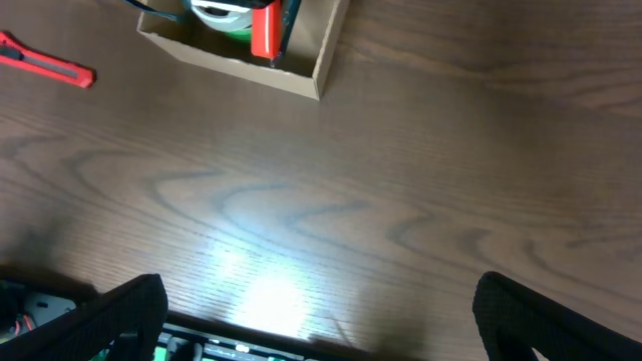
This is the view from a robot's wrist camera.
Could you tell me how far apart the spot at pixel (430,89) and the spot at pixel (25,202) really are?
1) 117.8 cm
2) 56.4 cm
=> 2
Could you tell me how far apart the spot at pixel (341,221) and the spot at pixel (240,244) really are?
1) 9.7 cm
2) 13.7 cm
=> 2
Could you tell me how far apart the spot at pixel (304,262) and the spot at pixel (531,115) really are?
1) 21.5 cm
2) 34.5 cm
3) 13.4 cm
4) 8.4 cm
=> 2
Looking at this photo, what's the depth of the spot at pixel (240,244)?
1) 82.7 cm
2) 43.0 cm
=> 2
